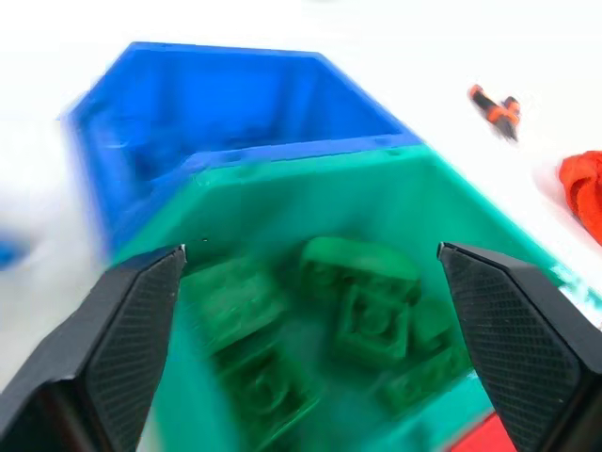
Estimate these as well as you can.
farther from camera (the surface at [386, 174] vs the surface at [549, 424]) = surface at [386, 174]
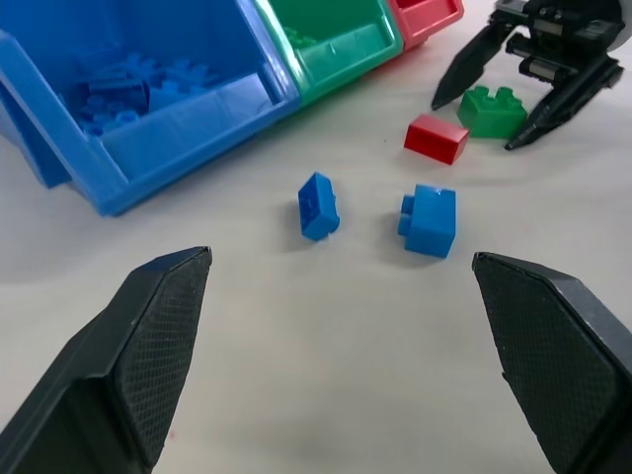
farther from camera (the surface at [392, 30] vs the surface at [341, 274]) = surface at [392, 30]
